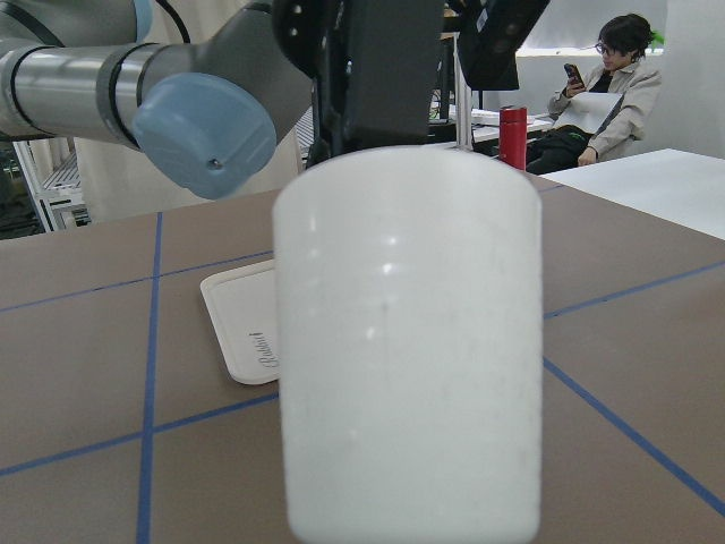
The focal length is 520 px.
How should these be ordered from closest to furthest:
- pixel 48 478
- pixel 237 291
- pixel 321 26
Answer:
pixel 321 26, pixel 48 478, pixel 237 291

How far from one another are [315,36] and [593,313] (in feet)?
1.658

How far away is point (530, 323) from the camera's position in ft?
0.507

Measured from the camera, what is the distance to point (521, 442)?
0.147 meters

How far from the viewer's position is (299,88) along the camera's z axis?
1.160 ft

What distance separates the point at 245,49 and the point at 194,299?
1.659 feet

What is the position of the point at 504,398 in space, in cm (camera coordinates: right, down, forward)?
(3.9, 3.5, 14.4)

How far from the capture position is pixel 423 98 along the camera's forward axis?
0.194 metres

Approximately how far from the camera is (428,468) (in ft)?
0.447

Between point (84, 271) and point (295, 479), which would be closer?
point (295, 479)

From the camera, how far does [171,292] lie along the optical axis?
0.799 meters

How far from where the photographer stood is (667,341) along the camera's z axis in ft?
1.813

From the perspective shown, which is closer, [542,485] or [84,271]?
[542,485]

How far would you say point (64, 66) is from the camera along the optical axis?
1.257 ft

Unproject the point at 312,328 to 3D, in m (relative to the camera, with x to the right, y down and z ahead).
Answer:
(-0.015, 0.017, 0.150)

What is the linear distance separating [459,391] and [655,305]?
0.574 m

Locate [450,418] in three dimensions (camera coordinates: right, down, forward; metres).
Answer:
(0.023, 0.039, 0.138)

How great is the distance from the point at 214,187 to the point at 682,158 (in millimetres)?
1550

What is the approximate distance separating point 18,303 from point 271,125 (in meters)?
0.701

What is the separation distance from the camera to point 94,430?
523 millimetres

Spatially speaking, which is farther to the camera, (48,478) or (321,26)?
(48,478)

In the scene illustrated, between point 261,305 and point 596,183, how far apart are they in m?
1.029

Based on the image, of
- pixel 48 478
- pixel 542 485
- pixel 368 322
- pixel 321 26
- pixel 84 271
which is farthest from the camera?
pixel 84 271
